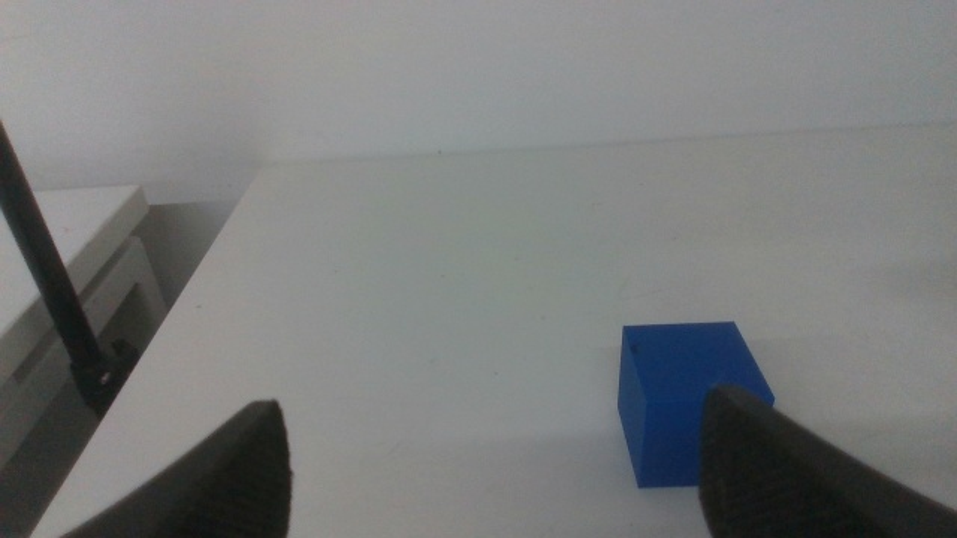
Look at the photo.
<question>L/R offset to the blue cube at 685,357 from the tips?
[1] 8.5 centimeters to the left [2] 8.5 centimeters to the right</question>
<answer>2</answer>
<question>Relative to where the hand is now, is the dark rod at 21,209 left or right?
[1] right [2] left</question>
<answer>2</answer>
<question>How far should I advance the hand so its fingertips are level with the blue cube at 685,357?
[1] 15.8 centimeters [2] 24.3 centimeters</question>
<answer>1</answer>
